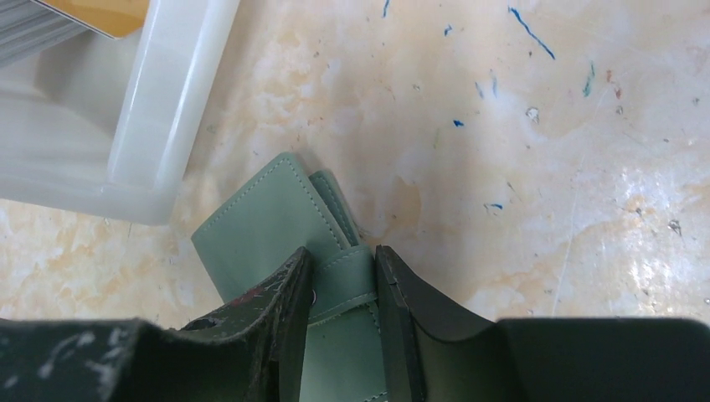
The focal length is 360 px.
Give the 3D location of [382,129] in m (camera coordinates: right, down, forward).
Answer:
(0.011, -0.031, 0.150)

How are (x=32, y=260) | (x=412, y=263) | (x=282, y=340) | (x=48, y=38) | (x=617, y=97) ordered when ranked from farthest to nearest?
1. (x=32, y=260)
2. (x=48, y=38)
3. (x=412, y=263)
4. (x=617, y=97)
5. (x=282, y=340)

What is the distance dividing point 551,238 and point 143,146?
0.163 m

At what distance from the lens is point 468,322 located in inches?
2.92

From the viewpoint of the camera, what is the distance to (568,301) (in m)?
0.127

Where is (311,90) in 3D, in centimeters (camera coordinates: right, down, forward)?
(-1.9, -5.0, 16.1)

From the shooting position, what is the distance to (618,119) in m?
0.118

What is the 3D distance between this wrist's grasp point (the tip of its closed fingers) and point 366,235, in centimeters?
1.3

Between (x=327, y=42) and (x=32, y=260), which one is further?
(x=32, y=260)

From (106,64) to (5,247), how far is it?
0.175 m

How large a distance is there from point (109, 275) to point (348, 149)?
0.180 metres

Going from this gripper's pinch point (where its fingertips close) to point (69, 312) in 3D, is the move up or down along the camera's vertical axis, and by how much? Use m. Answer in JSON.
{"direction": "down", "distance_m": 0.054}

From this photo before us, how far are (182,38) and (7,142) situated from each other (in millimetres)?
96

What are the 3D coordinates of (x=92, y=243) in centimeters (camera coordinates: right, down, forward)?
(-16.9, 2.6, 23.0)

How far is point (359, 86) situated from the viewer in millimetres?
152

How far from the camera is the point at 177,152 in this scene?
15.4cm

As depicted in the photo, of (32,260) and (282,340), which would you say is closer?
(282,340)

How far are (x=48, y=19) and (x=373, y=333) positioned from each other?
0.219 metres

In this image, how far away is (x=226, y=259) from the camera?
0.167 metres

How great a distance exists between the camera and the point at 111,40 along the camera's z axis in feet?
0.682

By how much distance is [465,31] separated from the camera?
5.31 inches

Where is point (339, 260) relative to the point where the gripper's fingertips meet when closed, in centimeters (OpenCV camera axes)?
(-0.2, 0.2, -0.8)

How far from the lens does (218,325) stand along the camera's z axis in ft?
0.235

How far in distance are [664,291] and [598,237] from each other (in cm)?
2.5

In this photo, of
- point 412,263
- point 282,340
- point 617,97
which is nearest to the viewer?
point 282,340

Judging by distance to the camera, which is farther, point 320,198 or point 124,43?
point 124,43

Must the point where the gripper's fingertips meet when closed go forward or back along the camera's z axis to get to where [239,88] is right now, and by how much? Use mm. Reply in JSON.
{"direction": "forward", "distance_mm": 28}
